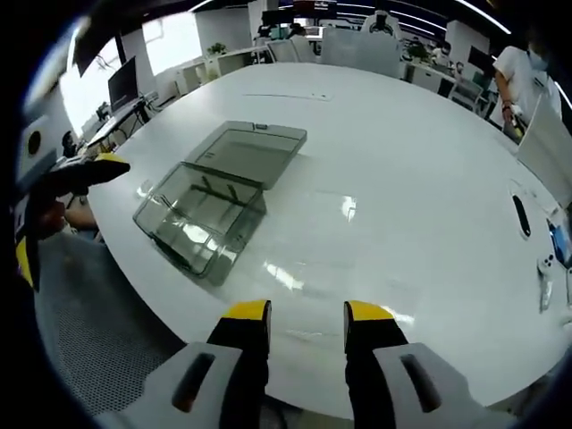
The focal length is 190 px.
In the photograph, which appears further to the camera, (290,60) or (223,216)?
(290,60)

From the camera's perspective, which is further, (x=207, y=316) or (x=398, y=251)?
(x=398, y=251)

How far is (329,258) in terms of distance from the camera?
0.198 metres

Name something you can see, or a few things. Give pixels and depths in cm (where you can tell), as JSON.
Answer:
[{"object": "clear plastic box", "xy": [207, 198]}, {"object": "white bench", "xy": [375, 143], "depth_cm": 31.7}, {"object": "white table", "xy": [384, 170], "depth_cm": 27.4}]

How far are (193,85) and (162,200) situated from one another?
463.9 cm

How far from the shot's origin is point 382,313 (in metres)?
0.085

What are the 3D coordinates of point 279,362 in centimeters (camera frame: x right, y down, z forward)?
(-2.1, 13.7, 13.9)

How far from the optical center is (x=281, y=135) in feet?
0.891

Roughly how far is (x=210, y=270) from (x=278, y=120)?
34.8 centimetres

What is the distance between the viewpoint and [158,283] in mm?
180

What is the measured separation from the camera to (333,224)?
0.222 metres

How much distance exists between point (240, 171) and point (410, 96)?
0.724 meters

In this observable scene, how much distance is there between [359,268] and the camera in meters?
0.190

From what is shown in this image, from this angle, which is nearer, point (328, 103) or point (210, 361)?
point (210, 361)

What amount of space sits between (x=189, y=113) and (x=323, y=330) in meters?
0.676

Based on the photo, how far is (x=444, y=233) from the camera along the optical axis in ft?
0.672

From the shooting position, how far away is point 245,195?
0.228 m

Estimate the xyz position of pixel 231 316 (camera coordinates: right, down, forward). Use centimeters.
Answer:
(-3.4, 4.8, 7.9)
